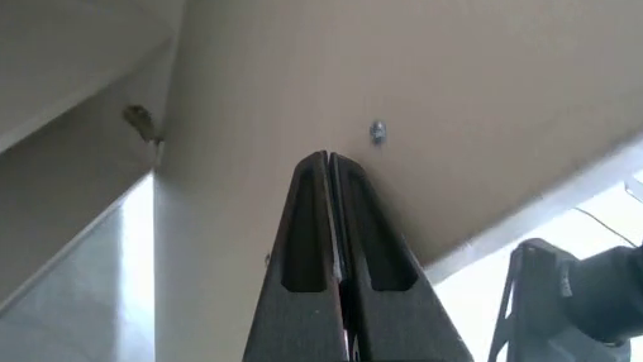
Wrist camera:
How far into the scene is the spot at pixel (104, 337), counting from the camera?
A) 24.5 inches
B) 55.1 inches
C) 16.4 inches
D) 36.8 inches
A
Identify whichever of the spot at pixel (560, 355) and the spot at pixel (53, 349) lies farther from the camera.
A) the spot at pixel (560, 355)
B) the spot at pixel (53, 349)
B
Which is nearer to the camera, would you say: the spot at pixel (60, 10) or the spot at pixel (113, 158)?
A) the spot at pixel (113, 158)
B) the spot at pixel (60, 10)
B
